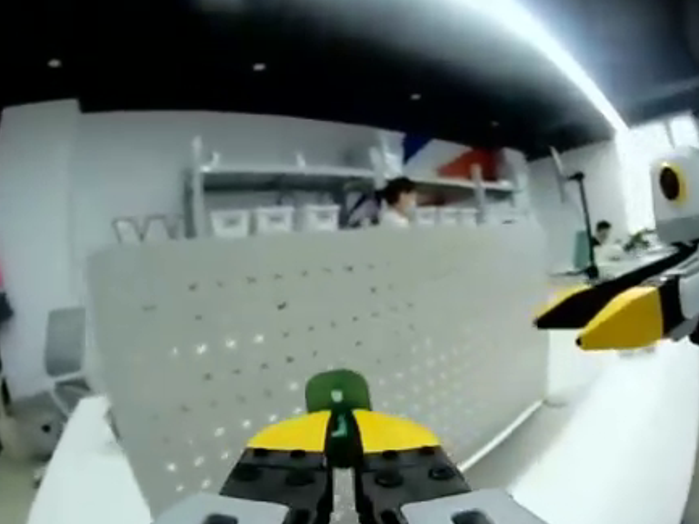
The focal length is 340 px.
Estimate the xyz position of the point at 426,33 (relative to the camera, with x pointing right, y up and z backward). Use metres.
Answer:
(0.598, 1.699, -2.101)

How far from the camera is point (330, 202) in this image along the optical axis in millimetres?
3271

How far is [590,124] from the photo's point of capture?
392.2 cm

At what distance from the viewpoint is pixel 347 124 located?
11.301 ft

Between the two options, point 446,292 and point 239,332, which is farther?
point 446,292

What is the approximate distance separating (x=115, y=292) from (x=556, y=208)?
547.5cm

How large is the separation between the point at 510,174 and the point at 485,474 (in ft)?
16.432

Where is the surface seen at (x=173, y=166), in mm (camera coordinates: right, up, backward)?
(-1447, 779, -2486)

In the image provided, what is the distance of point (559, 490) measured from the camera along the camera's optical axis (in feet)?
1.052

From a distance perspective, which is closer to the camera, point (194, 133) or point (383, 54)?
point (383, 54)

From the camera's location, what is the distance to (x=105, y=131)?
215.1 cm

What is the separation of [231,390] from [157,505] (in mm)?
143

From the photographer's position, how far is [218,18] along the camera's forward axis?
5.329ft

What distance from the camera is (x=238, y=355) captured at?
0.277 metres

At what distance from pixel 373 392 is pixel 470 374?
0.584 ft

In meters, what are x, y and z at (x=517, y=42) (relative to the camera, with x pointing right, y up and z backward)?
(1.451, 1.837, -2.217)

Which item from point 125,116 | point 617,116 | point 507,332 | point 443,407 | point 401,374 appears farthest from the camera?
point 617,116

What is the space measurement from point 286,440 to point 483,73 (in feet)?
11.262

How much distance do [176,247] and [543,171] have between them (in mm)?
5640

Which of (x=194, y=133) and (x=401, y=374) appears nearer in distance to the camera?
(x=401, y=374)

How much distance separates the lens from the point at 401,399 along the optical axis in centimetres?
37.6

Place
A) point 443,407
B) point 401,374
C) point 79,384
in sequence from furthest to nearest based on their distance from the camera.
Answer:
point 79,384 > point 443,407 > point 401,374

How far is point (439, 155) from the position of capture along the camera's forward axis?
163.71 inches
